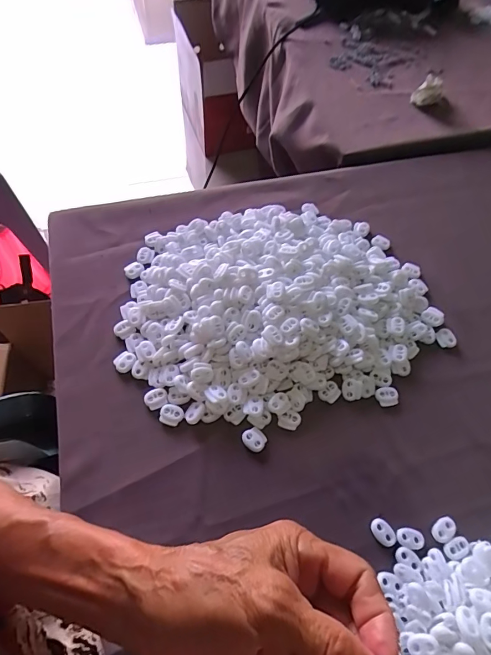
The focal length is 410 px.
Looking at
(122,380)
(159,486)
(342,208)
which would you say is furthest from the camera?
(342,208)

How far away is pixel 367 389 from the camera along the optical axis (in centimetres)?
41.2

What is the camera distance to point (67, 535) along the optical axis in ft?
0.72

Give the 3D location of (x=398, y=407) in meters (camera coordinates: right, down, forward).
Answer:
(0.150, 0.078, 0.408)

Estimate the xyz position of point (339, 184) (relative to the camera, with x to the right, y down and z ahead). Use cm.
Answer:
(12.8, -19.3, 55.9)

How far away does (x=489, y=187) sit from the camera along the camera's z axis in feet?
1.84

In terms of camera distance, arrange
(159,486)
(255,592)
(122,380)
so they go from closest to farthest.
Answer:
(255,592) → (159,486) → (122,380)

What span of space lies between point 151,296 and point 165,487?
0.640 feet

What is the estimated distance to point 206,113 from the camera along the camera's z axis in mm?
1168

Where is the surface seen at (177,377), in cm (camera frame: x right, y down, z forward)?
(-6.6, 4.8, 39.9)

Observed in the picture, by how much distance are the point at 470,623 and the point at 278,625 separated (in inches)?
8.65

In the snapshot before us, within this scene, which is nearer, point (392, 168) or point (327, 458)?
point (327, 458)

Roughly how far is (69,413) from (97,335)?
8.3cm

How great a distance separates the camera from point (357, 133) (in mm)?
597

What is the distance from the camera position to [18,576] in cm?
22.1

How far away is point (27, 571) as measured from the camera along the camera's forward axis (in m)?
0.22

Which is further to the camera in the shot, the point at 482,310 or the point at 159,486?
the point at 482,310

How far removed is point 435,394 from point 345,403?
0.09 metres

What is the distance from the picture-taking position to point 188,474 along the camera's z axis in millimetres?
373

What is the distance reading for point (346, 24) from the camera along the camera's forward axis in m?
0.72

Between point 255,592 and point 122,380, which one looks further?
point 122,380

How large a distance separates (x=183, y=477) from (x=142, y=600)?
7.31 inches

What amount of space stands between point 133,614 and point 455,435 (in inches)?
13.04
